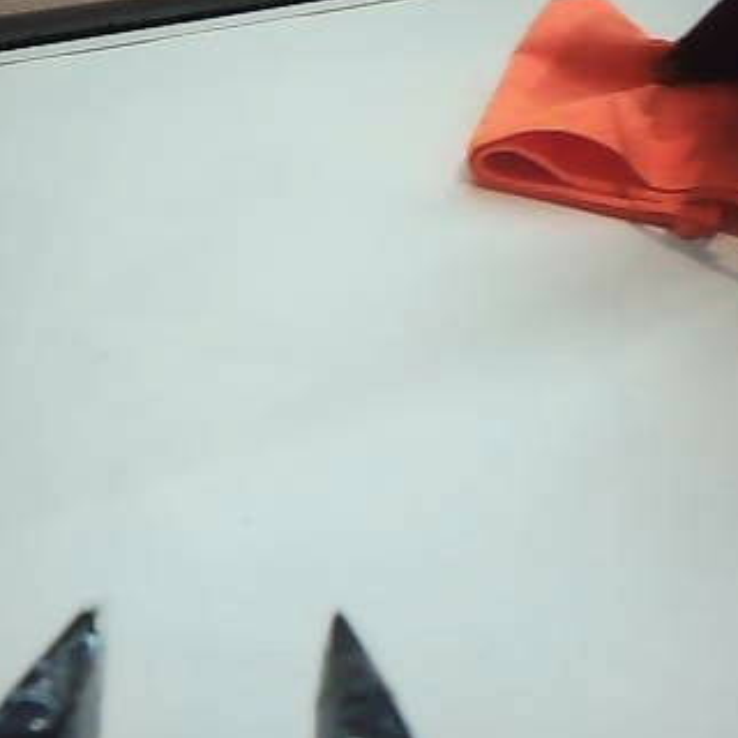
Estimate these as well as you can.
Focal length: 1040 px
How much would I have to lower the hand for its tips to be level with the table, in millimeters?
146 mm

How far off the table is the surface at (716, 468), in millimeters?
0 mm

